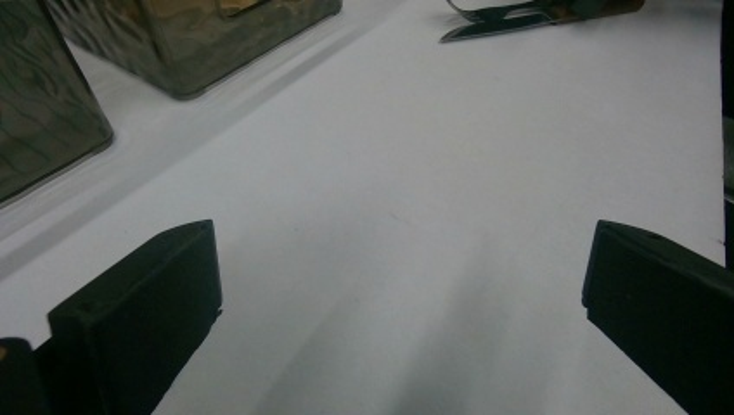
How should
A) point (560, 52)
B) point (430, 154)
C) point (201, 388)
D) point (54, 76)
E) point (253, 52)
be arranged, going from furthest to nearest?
point (560, 52) > point (253, 52) > point (430, 154) > point (54, 76) > point (201, 388)

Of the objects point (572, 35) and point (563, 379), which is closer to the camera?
point (563, 379)

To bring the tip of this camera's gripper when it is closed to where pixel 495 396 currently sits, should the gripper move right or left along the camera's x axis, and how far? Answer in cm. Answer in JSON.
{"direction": "right", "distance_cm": 3.3}

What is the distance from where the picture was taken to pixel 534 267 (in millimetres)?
155

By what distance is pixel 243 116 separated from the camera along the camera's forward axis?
0.644ft

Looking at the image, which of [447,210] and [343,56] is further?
[343,56]

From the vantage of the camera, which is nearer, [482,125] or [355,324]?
[355,324]

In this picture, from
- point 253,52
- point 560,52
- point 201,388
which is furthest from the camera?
point 560,52

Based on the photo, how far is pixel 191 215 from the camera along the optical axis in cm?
15.6

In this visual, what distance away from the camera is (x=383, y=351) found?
0.422 feet

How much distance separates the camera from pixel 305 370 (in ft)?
0.40

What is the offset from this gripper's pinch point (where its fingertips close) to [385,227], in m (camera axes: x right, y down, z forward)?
(-0.002, 0.001, 0.048)

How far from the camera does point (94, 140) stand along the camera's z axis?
0.554 ft

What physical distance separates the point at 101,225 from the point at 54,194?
1.13 inches

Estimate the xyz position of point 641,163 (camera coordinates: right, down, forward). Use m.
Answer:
(0.148, -0.024, 0.202)

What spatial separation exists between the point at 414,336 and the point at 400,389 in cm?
1.9

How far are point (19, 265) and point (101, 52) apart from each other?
13.6 cm

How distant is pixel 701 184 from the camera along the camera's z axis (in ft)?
0.64

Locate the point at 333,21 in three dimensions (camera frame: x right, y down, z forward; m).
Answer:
(-0.024, -0.133, 0.268)

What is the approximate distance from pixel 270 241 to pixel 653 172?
200 mm

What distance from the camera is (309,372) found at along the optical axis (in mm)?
122

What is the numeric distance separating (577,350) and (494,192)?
0.07m

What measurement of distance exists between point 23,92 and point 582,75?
300 millimetres

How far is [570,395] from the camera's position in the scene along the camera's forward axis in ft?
0.41

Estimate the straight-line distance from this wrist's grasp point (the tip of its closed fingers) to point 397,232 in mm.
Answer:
47

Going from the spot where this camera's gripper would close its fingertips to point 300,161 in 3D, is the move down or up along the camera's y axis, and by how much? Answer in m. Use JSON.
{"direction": "up", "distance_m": 0.029}

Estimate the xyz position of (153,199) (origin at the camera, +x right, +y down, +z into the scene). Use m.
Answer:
(-0.091, -0.003, 0.159)
